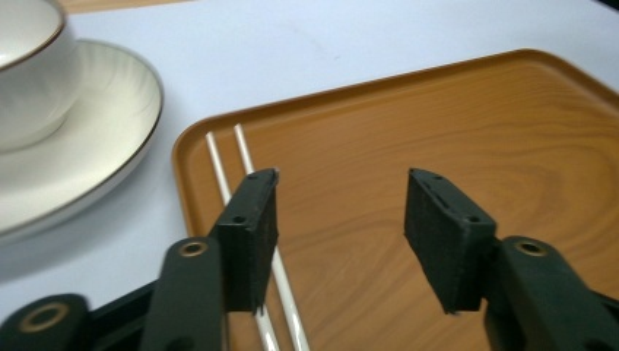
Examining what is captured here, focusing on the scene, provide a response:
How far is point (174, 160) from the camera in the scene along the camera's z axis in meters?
0.202

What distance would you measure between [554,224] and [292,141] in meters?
0.182

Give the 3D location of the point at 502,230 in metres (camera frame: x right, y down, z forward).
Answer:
(0.121, 0.034, 0.198)

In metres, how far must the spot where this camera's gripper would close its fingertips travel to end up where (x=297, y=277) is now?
0.076

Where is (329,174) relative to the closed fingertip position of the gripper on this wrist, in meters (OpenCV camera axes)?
(0.004, -0.008, 0.103)

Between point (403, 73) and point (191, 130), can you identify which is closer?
point (191, 130)

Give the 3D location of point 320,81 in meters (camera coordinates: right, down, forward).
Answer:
(0.010, -0.085, 0.286)

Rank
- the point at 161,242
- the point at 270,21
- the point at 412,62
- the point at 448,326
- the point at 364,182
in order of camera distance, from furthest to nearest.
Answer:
the point at 270,21 → the point at 412,62 → the point at 364,182 → the point at 161,242 → the point at 448,326

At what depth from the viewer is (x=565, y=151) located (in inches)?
9.73

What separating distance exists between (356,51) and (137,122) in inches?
8.43

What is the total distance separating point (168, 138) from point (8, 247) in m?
0.108

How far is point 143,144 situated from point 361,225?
0.138m

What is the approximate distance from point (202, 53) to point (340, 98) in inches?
5.67

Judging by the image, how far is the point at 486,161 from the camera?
234mm

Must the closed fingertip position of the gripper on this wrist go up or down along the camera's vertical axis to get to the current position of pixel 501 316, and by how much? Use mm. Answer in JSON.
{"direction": "down", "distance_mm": 22}

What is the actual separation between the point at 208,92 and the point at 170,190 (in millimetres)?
101

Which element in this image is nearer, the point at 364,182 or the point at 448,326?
the point at 448,326

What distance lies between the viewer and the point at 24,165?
198 mm

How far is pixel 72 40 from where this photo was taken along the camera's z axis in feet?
0.618

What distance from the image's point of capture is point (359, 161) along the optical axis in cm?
22.6

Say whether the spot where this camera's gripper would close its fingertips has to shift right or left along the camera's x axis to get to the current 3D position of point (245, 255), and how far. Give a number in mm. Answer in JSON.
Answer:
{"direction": "left", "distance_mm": 24}

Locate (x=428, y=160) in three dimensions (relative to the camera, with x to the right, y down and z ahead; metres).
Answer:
(0.087, -0.011, 0.232)

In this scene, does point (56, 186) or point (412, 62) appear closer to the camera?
point (56, 186)

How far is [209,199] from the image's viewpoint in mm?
197

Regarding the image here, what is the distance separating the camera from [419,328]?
0.523 feet

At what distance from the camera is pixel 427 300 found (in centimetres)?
16.8

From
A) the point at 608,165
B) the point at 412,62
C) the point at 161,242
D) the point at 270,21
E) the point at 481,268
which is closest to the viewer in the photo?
the point at 481,268
